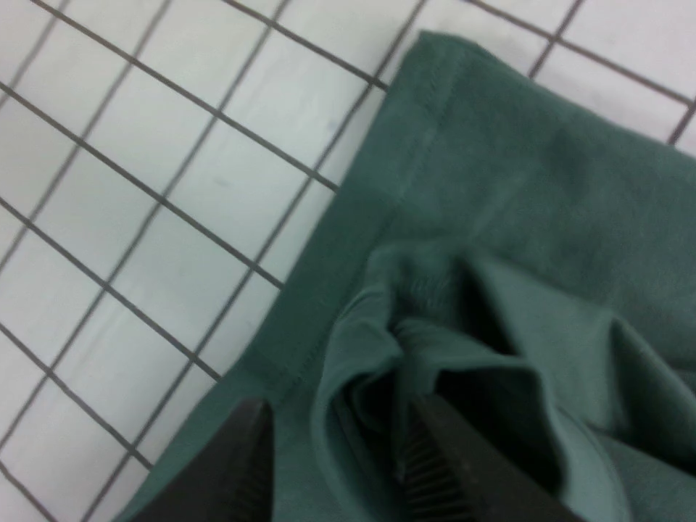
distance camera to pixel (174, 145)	25.3 cm
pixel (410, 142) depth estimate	21.9 cm
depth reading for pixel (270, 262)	23.2 cm
